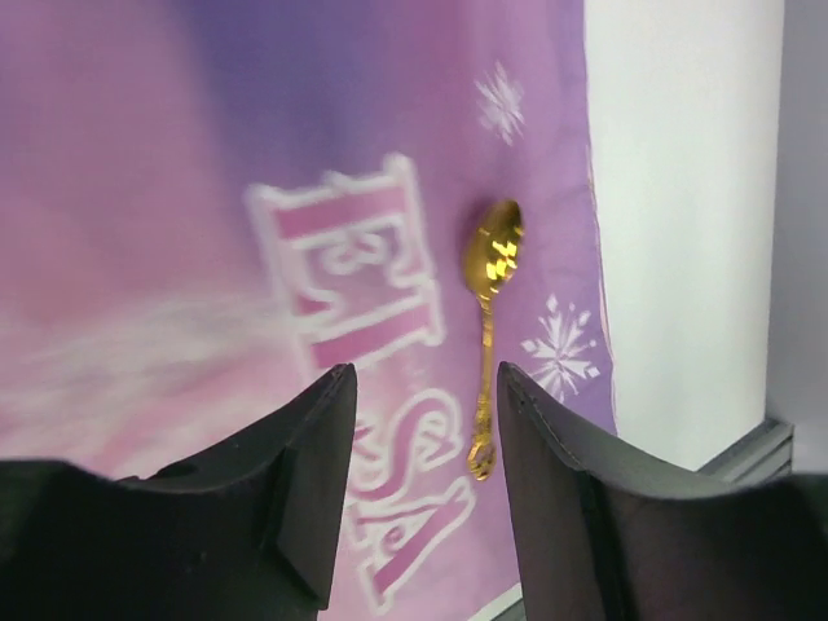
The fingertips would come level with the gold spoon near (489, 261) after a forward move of 10.0 cm.
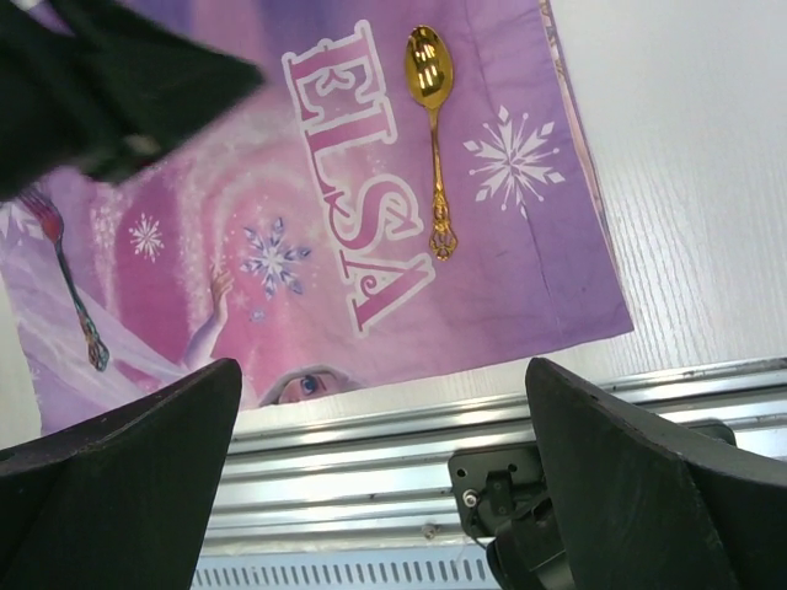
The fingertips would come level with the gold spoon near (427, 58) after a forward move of 25.9 cm.
